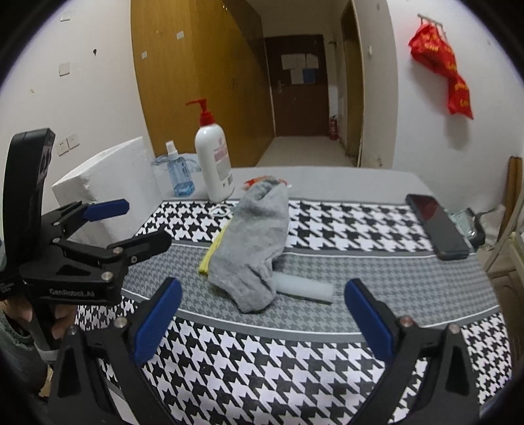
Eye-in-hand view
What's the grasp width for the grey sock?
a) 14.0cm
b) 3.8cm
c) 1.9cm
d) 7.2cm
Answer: d
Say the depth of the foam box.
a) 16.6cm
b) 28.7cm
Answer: b
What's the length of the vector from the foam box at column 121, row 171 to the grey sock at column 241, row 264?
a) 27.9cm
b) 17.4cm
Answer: a
